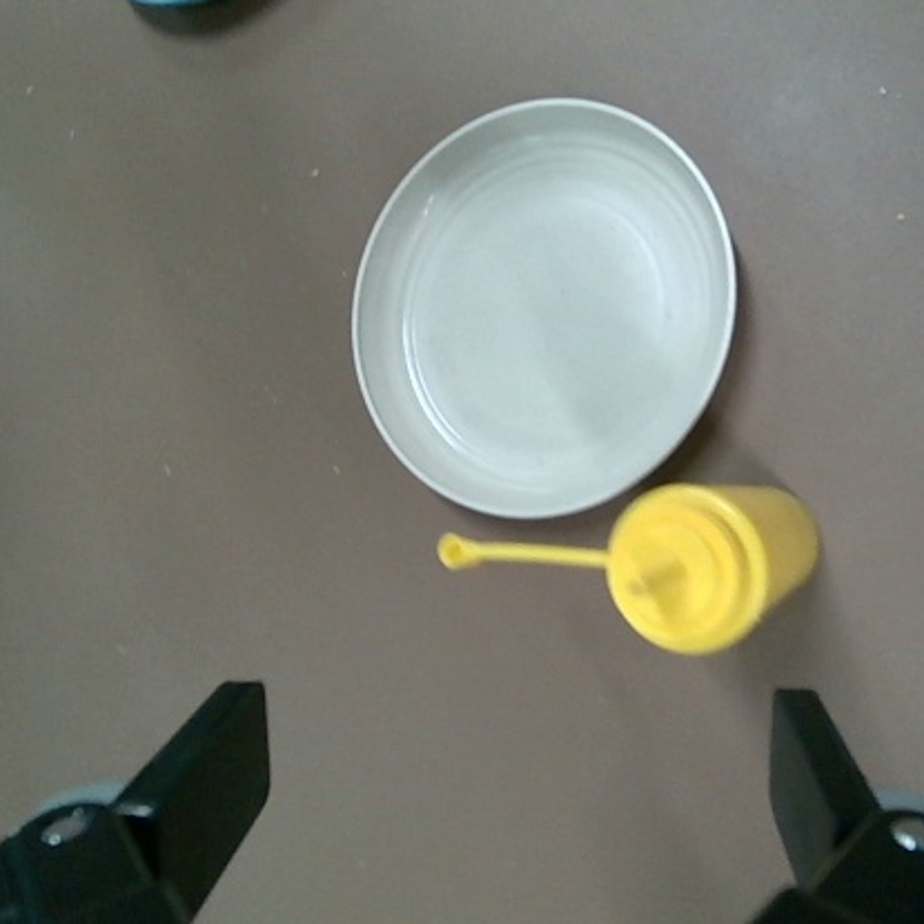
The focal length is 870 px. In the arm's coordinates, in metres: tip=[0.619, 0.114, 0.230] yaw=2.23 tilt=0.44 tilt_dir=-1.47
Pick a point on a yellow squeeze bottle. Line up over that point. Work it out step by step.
Yellow squeeze bottle: pixel (700, 562)
Where the gripper would land: (649, 639)
Gap right in the picture ~ 0.015 m
Gap up in the picture ~ 0.021 m
Picture right, in the arm's axes = (cos(yaw), sin(yaw)) = (cos(2.23), sin(2.23)) = (-0.612, 0.790)
Picture up, in the arm's axes = (-sin(yaw), cos(yaw)) = (-0.790, -0.612)
Move = gap right * picture right + gap up * picture up = 0.015 * (-0.612, 0.790) + 0.021 * (-0.790, -0.612) = (-0.026, -0.001) m
New position = tip + move = (0.619, 0.114) + (-0.026, -0.001) = (0.593, 0.113) m
Distance to move = sqrt((-0.026)**2 + (-0.001)**2) = 0.026 m
Lined up already (within 0.02 m)? 0.026 >= 0.02, so no
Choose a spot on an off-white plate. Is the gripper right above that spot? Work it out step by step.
Off-white plate: pixel (546, 306)
Where the gripper would land: (649, 639)
Gap right in the picture ~ -0.094 m
Gap up in the picture ~ 0.131 m
Picture right, in the arm's axes = (cos(yaw), sin(yaw)) = (cos(2.23), sin(2.23)) = (-0.612, 0.790)
Picture up, in the arm's axes = (-sin(yaw), cos(yaw)) = (-0.790, -0.612)
Move = gap right * picture right + gap up * picture up = -0.094 * (-0.612, 0.790) + 0.131 * (-0.790, -0.612) = (-0.046, -0.154) m
New position = tip + move = (0.619, 0.114) + (-0.046, -0.154) = (0.573, -0.040) m
Distance to move = sqrt((-0.046)**2 + (-0.154)**2) = 0.161 m
Lined up (within 0.02 m)? 0.161 >= 0.02, so no
